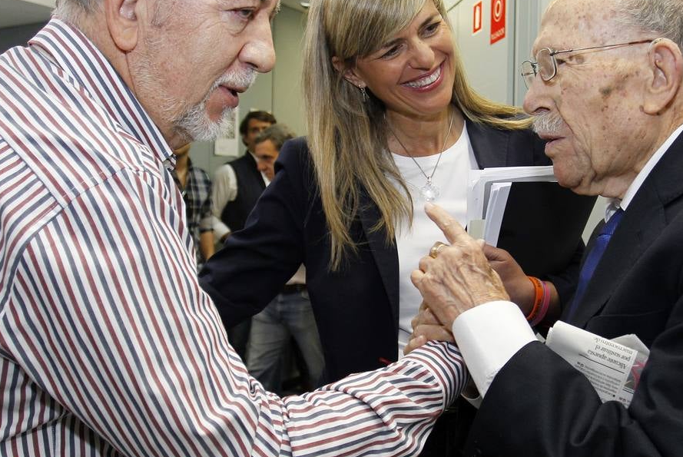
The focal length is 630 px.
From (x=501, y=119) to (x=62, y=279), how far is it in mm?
1338

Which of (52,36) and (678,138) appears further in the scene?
(678,138)

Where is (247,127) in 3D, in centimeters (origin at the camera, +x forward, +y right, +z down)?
(481, -73, -79)

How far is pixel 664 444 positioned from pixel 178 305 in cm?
68

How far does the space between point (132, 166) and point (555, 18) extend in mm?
883

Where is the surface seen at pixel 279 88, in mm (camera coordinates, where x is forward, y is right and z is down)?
(7304, -733, -1652)

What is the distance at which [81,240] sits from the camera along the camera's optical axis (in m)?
0.70

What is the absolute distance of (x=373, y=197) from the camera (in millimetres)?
1575

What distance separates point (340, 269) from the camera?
1.57m

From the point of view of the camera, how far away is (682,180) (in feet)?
3.47

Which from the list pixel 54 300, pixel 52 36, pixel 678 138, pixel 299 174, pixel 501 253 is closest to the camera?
pixel 54 300

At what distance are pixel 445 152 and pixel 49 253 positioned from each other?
118 centimetres

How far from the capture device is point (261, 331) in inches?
150

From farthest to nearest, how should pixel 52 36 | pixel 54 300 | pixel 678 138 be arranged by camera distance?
1. pixel 678 138
2. pixel 52 36
3. pixel 54 300

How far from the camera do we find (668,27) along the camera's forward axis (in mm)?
1107

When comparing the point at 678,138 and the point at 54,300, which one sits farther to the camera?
the point at 678,138

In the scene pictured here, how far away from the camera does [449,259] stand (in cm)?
119

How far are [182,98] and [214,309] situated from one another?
15.2 inches

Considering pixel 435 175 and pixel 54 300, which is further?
pixel 435 175

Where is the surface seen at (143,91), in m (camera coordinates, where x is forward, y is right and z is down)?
(1.00, -0.32, -0.22)

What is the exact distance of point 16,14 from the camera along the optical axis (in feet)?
18.4

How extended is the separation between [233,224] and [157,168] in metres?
3.71

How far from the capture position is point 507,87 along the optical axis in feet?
11.2
